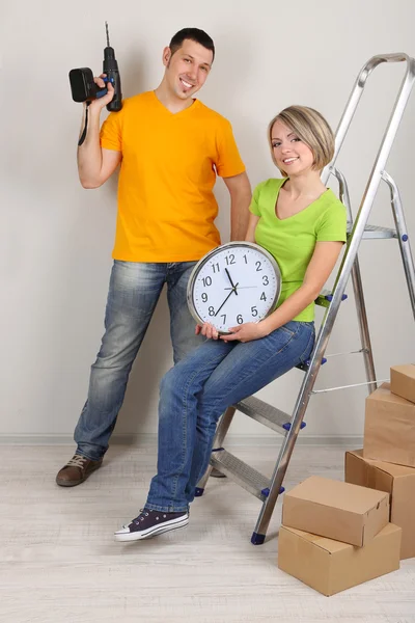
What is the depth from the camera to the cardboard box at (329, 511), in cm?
230.5
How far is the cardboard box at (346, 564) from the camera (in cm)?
229.1
